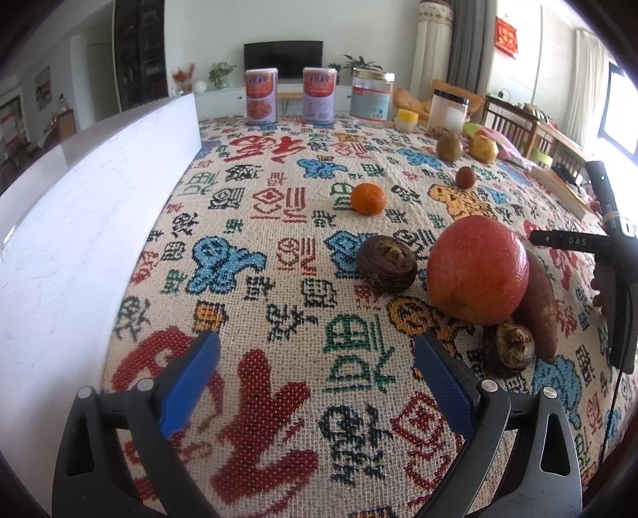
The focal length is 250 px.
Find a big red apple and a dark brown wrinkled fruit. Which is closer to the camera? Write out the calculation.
Big red apple: pixel (477, 263), depth ≈ 10.1 cm
Dark brown wrinkled fruit: pixel (386, 263), depth ≈ 14.5 cm
Compare the depths: 10.1 < 14.5
Closer to the camera: big red apple
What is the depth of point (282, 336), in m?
0.13
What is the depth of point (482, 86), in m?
1.50
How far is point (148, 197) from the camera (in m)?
0.18
